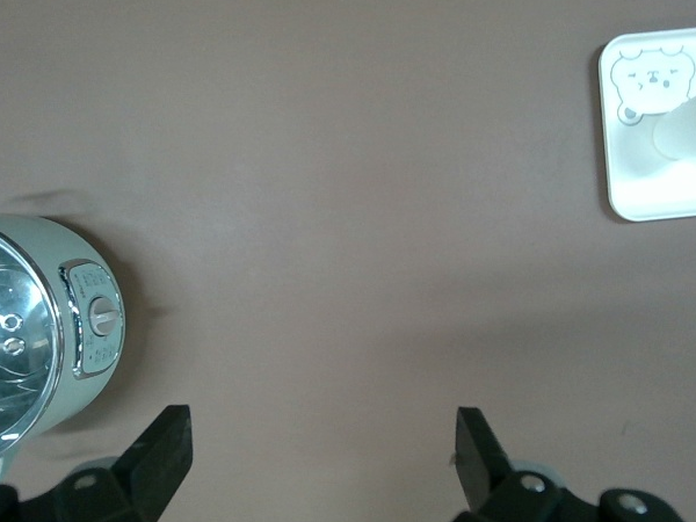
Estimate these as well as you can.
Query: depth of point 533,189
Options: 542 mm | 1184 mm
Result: 542 mm
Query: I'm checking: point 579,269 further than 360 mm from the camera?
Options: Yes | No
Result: Yes
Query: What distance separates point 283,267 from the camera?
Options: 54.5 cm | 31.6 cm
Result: 54.5 cm
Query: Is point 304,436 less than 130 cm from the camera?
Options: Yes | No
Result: Yes
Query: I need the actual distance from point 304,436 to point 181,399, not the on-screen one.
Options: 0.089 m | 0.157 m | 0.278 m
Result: 0.157 m
